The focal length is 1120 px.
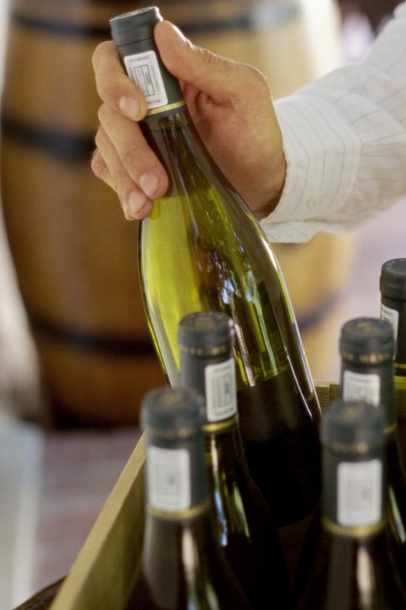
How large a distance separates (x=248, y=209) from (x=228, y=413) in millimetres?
302

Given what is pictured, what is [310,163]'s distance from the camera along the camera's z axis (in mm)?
889

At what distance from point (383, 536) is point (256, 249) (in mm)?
303

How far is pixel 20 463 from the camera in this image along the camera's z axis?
2.32 m

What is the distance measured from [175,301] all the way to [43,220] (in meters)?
1.20

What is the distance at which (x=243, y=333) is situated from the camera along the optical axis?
0.82m

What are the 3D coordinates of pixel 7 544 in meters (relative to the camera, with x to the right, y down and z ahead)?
(-0.36, 0.44, 2.09)

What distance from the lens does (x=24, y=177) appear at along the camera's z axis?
2001 mm

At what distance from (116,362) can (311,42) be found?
69cm

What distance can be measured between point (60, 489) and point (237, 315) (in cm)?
149

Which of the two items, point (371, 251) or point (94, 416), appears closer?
point (94, 416)

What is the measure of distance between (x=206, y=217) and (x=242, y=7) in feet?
3.45

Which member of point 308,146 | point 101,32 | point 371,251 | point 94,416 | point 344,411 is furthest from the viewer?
point 371,251

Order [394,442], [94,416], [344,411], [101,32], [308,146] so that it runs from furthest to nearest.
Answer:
[94,416], [101,32], [308,146], [394,442], [344,411]

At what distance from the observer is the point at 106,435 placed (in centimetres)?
235

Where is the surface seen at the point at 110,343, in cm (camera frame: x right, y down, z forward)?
(-17, 7, 209)

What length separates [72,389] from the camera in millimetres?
2231

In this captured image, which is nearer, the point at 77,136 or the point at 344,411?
the point at 344,411

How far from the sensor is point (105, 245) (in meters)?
1.97

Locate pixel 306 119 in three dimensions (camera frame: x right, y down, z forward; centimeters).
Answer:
(8, -15, 90)

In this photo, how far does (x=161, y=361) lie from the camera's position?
32.2 inches

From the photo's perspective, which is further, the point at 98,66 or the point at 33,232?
the point at 33,232

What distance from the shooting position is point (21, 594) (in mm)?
1935
